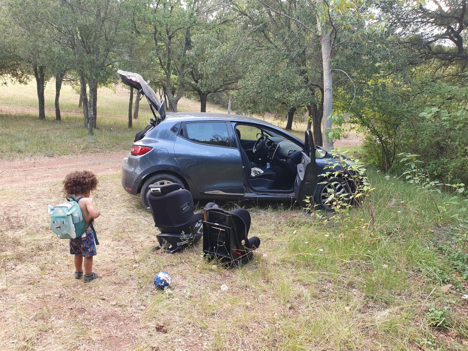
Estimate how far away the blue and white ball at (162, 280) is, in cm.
324.8
